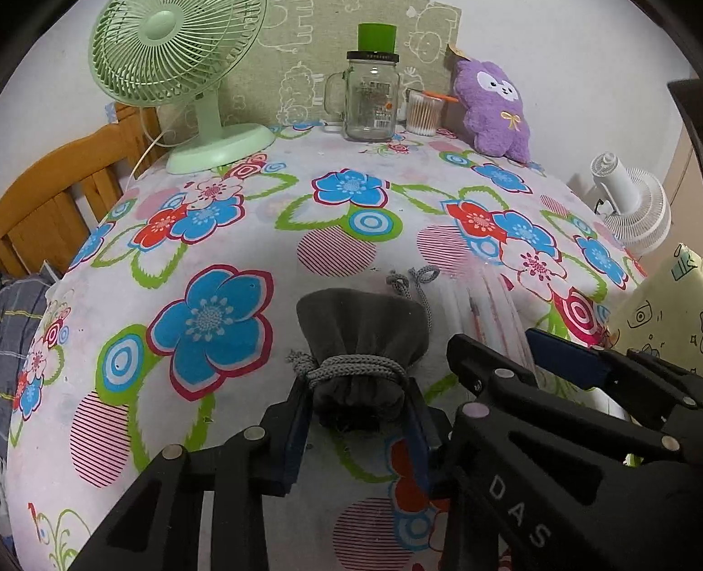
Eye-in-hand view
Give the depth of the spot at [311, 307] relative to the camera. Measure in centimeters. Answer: 11.4
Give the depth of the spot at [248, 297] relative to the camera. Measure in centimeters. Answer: 16.1
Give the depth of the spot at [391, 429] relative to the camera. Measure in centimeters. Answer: 11.0
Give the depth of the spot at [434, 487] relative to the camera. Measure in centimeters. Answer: 5.3
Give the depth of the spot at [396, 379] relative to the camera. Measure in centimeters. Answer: 9.2
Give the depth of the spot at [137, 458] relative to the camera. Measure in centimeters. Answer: 8.7
